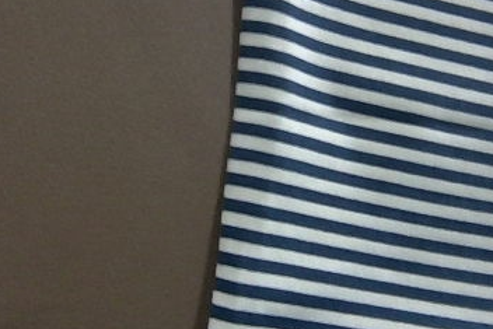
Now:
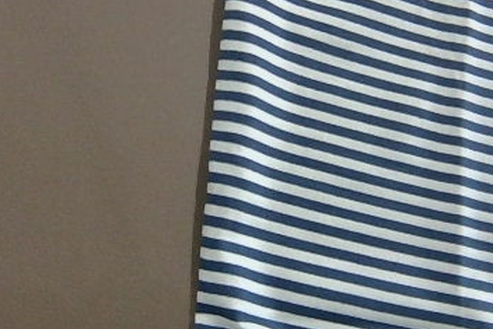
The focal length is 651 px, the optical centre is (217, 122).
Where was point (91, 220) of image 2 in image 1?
[111, 4]
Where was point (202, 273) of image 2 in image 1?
[243, 65]
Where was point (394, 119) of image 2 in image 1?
out of view
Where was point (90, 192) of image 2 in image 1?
out of view
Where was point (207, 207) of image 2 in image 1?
out of view
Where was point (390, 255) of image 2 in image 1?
[463, 48]
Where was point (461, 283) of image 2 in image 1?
out of view
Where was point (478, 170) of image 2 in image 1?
out of view
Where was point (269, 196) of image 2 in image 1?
out of view
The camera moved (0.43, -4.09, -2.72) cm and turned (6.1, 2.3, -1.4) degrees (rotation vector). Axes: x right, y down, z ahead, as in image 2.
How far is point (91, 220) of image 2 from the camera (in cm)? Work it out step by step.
Same point in image 1: (111, 4)
Lens distortion: small
Without the rotation = (111, 4) rotated by (-6.1, -2.3, 1.4) degrees = (88, 71)
Disparity in y = 71 − 220 = -149 px
Pixels from centre = 71 − 122 = -51 px
Depth = (focal length × move down − pixels from centre × move ahead) / disparity = (651 × (-4.09) − (-51) × (-2.72)) / (-149) = (-2662.59 − 138.72) / (-149) = -2801.31 / (-149) = 18.8 cm
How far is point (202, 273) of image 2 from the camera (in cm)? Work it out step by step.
Same point in image 1: (243, 65)
Lens distortion: small
Without the rotation = (243, 65) rotated by (-6.1, -2.3, 1.4) degrees = (217, 135)
Disparity in y = 135 − 273 = -138 px
Pixels from centre = 135 − 122 = 13 px
Depth = (focal length × move down − pixels from centre × move ahead) / disparity = (651 × (-4.09) − 13 × (-2.72)) / (-138) = (-2662.59 − (-35.36)) / (-138) = -2627.23 / (-138) = 19.0 cm
